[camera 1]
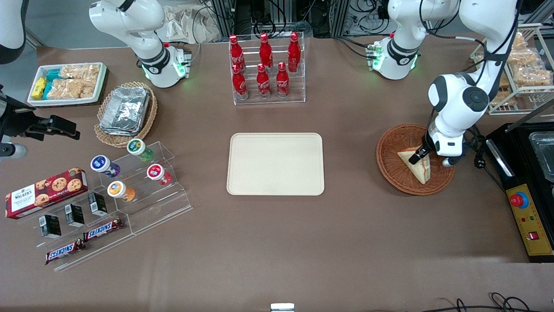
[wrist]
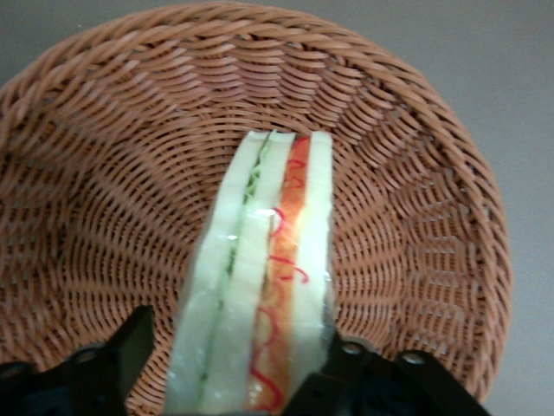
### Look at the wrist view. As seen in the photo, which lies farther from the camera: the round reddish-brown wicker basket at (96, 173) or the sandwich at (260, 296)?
the round reddish-brown wicker basket

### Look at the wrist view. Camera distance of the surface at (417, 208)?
around 196 mm

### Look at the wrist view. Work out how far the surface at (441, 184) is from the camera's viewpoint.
around 180 mm

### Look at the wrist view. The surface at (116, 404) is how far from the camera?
around 83 mm

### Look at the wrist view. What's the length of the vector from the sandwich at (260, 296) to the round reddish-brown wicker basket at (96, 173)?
around 128 mm

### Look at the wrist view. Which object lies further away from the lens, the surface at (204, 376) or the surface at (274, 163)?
the surface at (274, 163)

